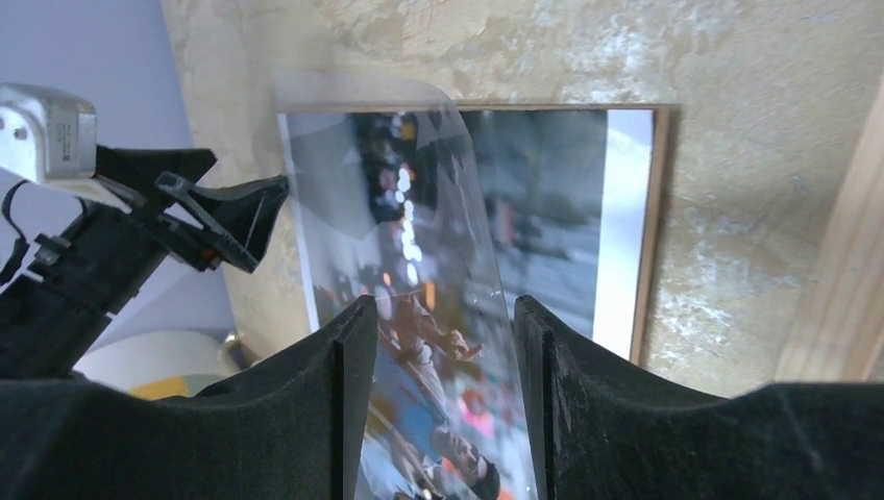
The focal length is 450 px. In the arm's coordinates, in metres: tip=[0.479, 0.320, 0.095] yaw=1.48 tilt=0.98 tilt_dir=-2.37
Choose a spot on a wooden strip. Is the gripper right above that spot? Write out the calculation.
Wooden strip: at (833, 344)
Spot straight below the gripper: (571, 256)
Error right in the picture: about 0.091 m
Error up in the picture: about -0.008 m
Picture right, in the arm's axes = (cos(yaw), sin(yaw)) = (cos(1.48), sin(1.48)) = (0.091, 0.996)
Picture up, in the arm's axes = (-sin(yaw), cos(yaw)) = (-0.996, 0.091)
Move = error right * picture right + error up * picture up = 0.091 * (0.091, 0.996) + (-0.008) * (-0.996, 0.091) = (0.016, 0.090) m
New position = tip + move = (0.479, 0.320) + (0.016, 0.090) = (0.495, 0.410) m
Length of the move = sqrt(0.016^2 + 0.090^2) = 0.091 m
Lined up (within 0.02 m)? 0.091 >= 0.02, so no
